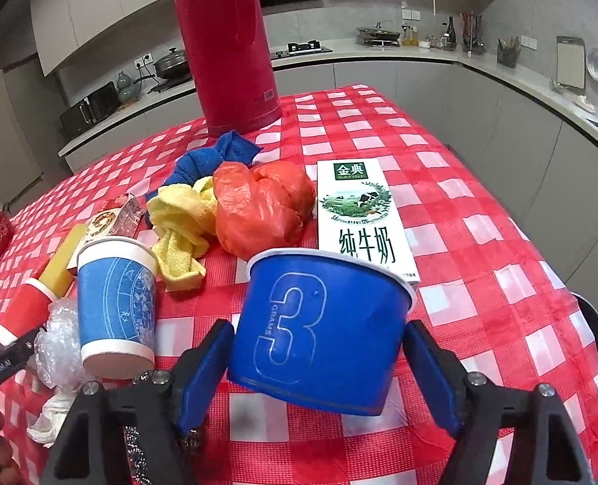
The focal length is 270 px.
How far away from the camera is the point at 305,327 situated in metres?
0.085

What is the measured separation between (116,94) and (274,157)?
2172 mm

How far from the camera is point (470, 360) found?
0.120 m

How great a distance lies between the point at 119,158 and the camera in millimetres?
466

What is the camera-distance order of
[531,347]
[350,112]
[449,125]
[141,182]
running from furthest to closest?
[449,125] > [350,112] > [141,182] > [531,347]

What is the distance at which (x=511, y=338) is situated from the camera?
121 millimetres

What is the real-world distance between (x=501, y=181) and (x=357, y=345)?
1.699 metres

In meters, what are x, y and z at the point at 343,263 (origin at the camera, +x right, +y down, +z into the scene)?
(0.016, 0.007, 0.093)

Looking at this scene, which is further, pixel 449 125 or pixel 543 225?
pixel 449 125

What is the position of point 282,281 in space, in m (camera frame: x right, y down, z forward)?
(-0.006, 0.014, 0.095)

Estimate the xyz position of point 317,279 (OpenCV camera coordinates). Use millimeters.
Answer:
(6, 13, 91)

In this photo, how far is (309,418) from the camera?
11.9cm

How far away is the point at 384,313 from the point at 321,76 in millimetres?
1610

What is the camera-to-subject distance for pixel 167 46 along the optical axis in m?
1.438

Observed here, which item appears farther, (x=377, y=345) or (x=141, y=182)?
(x=141, y=182)

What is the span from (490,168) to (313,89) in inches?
47.00

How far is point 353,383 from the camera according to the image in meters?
0.079

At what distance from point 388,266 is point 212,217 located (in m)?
0.137

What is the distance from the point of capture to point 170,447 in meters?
0.045

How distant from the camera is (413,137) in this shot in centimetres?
30.0

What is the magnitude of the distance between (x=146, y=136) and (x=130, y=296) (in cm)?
176.4

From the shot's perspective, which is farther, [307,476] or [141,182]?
[141,182]

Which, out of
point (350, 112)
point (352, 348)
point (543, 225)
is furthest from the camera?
point (543, 225)
